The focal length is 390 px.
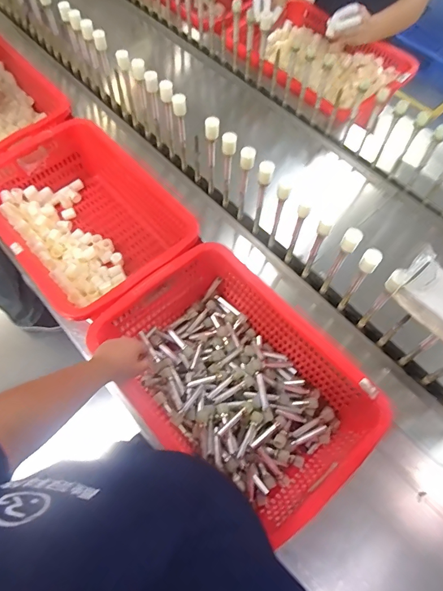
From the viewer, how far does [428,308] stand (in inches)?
21.41

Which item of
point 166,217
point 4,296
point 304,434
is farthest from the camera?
point 4,296

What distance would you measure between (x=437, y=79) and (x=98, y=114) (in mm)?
1844

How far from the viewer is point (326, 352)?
0.756 meters

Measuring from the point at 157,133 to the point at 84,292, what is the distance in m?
0.422

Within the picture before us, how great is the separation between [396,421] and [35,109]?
1.291 m

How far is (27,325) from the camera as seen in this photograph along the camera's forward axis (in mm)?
1540

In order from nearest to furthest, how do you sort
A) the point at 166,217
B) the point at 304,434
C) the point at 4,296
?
the point at 304,434 < the point at 166,217 < the point at 4,296

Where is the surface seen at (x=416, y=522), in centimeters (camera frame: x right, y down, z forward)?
(37.9, 44.1, 76.2)

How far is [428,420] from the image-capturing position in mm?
719

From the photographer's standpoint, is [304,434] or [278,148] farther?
[278,148]

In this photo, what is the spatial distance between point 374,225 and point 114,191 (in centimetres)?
71.1

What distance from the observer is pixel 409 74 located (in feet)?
3.606

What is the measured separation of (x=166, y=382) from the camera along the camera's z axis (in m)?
0.807

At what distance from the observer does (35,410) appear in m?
0.527

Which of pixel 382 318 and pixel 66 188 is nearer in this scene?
pixel 382 318

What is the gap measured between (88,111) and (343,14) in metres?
0.735

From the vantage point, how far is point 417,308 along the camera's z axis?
55.5 centimetres

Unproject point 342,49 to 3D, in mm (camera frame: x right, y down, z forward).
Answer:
(373, -758, 1218)

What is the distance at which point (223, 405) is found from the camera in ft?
2.579

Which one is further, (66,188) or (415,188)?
(66,188)

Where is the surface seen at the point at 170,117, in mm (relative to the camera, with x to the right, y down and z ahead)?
(-112, -392, 863)

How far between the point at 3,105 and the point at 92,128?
0.352m
